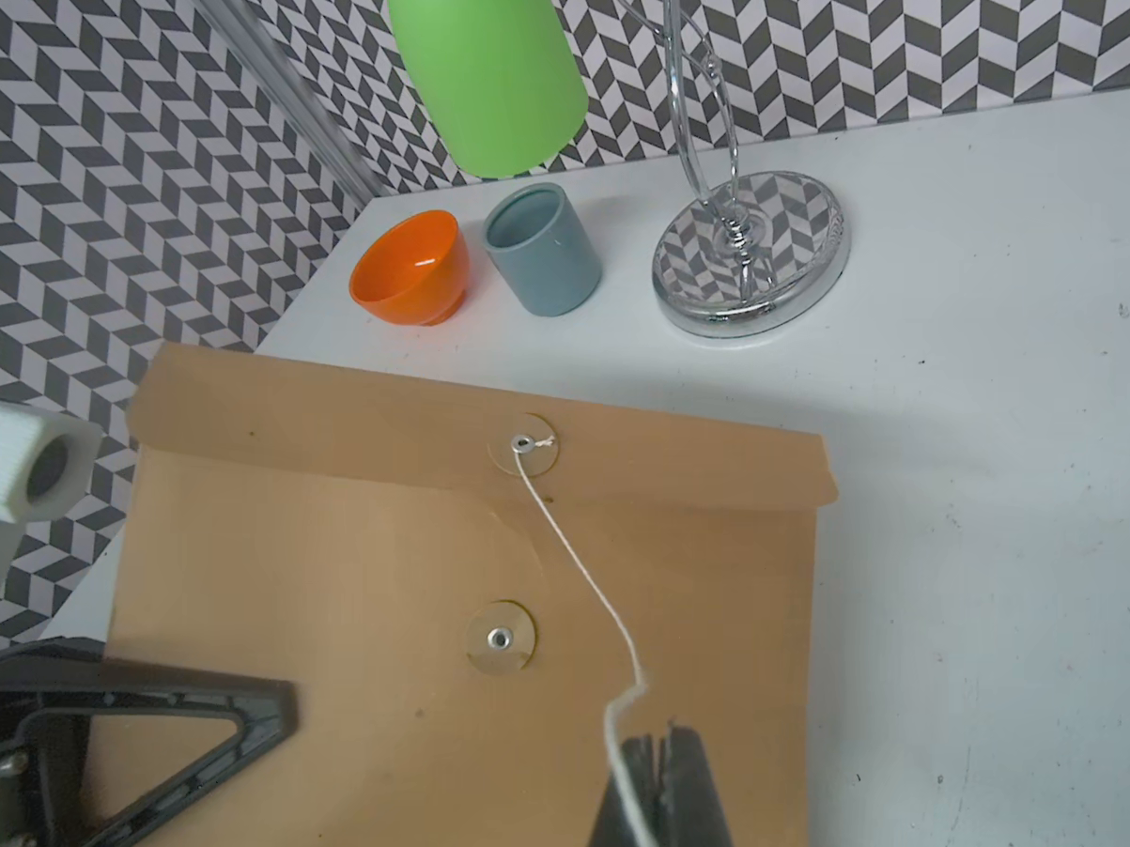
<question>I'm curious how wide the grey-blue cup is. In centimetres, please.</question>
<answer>7.1 centimetres.</answer>
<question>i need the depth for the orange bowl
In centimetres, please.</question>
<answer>53.2 centimetres.</answer>
